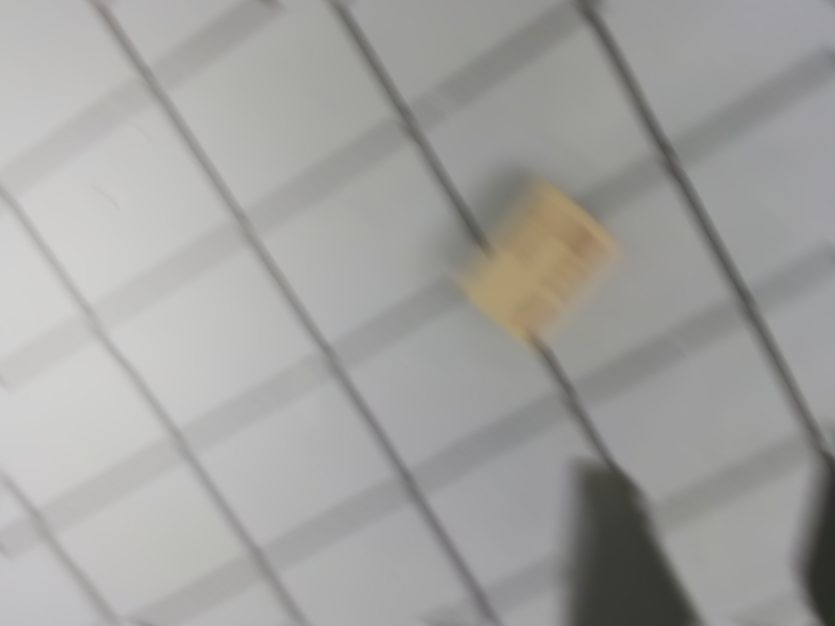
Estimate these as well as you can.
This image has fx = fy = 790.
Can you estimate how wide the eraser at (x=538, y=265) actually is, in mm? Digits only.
26
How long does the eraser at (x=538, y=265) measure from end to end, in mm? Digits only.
36
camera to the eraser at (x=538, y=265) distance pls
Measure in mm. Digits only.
204
